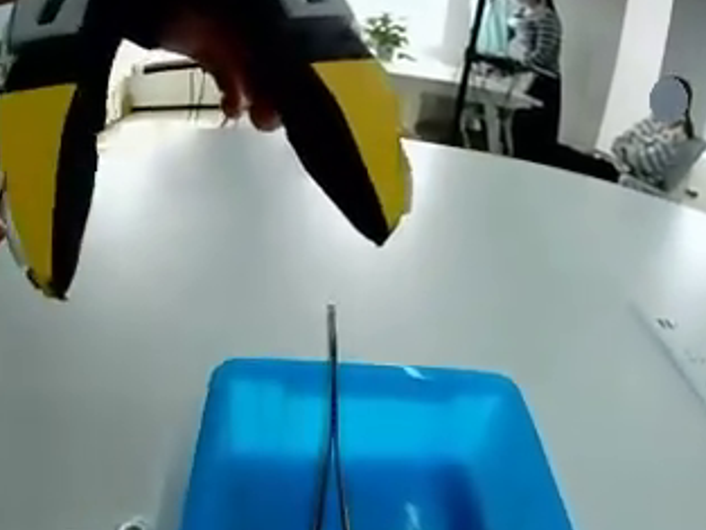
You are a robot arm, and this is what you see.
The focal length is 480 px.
Q1. quick check: pixel (375, 465) or pixel (177, 352) closer to cam?
A1. pixel (375, 465)

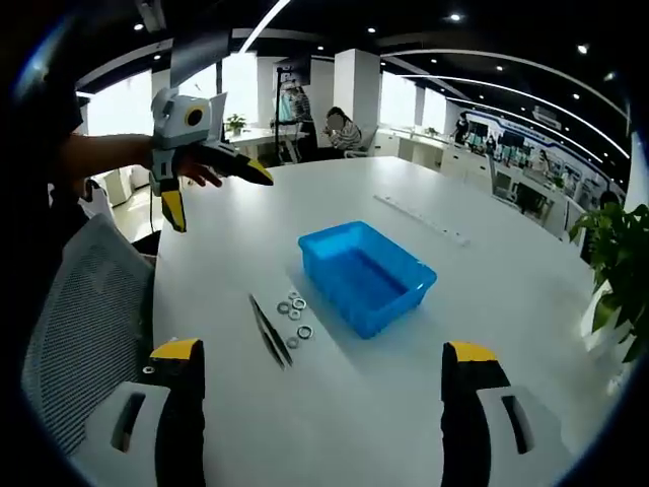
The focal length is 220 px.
Q2. quick check: pixel (462, 235) or pixel (352, 336) closer to cam?
A2. pixel (352, 336)

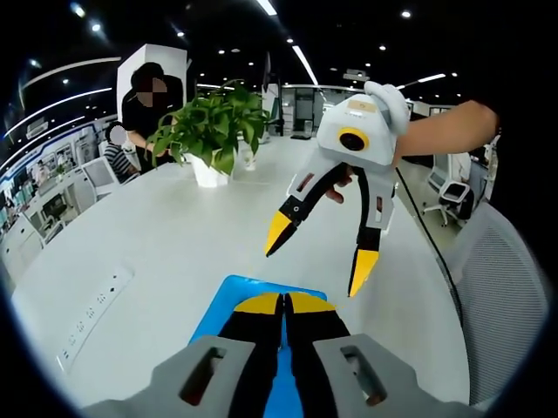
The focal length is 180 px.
Q3. quick check: pixel (348, 166) or pixel (201, 272) closer to cam?
A3. pixel (348, 166)

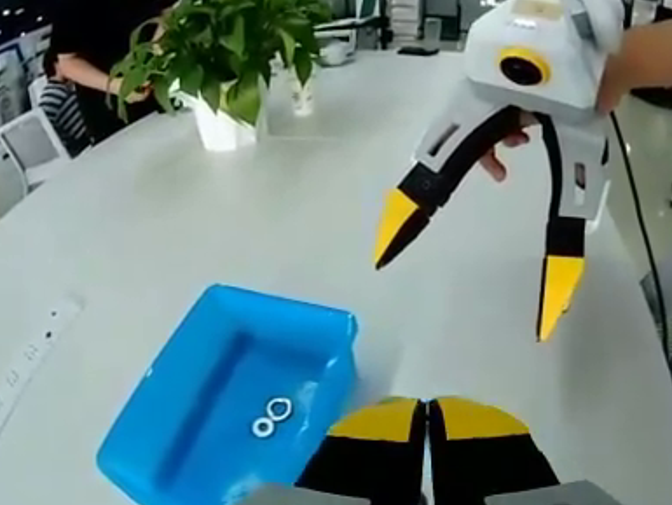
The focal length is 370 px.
Q4. quick check: pixel (355, 273) or pixel (376, 416) closer to cam?
A4. pixel (376, 416)

